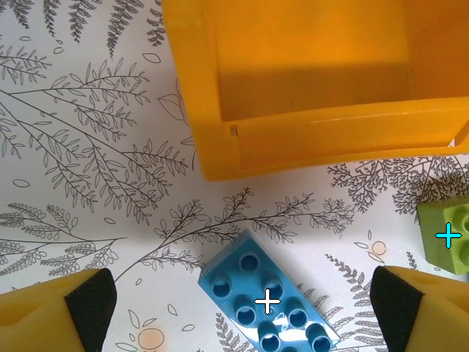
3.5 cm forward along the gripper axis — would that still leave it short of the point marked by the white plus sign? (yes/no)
no

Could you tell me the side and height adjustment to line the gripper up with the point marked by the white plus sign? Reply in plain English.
Roughly 1.1 cm to the right and 3.3 cm down.

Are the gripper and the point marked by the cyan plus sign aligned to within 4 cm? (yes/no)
no

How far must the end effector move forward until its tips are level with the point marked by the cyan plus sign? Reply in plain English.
3.7 cm.

